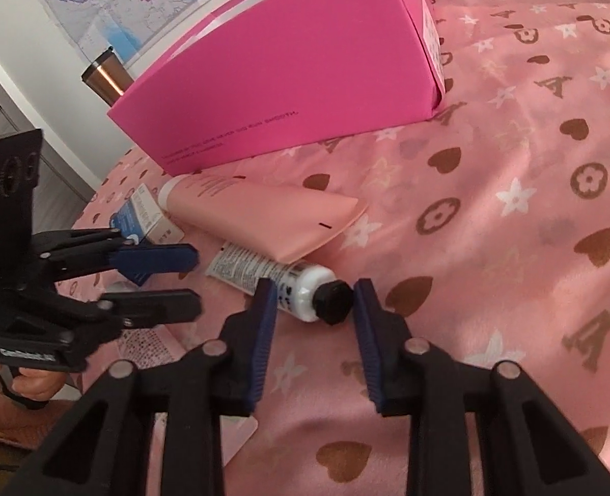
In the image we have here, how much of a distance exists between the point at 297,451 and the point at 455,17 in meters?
0.357

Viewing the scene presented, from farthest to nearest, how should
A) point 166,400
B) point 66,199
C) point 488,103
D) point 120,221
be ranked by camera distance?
point 66,199, point 120,221, point 488,103, point 166,400

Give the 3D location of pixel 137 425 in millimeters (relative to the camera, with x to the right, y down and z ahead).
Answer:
(-41, 45, 60)

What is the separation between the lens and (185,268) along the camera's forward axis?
193mm

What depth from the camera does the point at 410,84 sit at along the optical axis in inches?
5.97

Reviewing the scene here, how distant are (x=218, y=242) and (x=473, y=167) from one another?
16.1cm

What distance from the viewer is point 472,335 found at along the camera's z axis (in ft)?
0.300

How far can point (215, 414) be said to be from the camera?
6.7cm

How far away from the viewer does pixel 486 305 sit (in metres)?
0.095

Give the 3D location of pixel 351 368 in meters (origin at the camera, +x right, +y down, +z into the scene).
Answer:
(0.017, 0.045, 0.109)

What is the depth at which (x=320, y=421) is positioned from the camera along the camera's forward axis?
10.6cm

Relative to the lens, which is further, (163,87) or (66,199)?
(66,199)

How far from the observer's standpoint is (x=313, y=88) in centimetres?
17.4

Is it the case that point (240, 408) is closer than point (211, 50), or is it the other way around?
point (240, 408)

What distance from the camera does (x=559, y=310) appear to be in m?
0.077

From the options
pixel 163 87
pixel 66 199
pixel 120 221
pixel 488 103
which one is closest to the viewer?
pixel 488 103

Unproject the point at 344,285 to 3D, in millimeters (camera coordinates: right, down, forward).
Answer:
(15, 15, 119)

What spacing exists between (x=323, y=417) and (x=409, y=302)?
0.181 feet

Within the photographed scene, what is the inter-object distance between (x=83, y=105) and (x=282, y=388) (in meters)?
1.154

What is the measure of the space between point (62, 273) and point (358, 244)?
0.603ft

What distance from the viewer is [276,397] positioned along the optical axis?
119mm

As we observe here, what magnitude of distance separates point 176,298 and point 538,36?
0.985 feet
